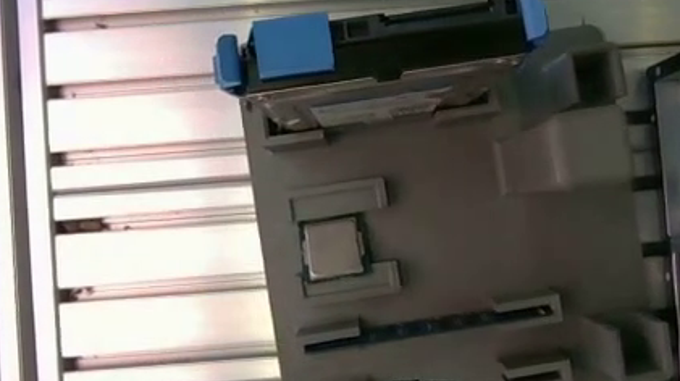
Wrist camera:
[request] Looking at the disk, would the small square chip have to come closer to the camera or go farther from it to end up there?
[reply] closer
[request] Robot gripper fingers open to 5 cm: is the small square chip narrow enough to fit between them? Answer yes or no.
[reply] yes
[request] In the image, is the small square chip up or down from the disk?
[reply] down
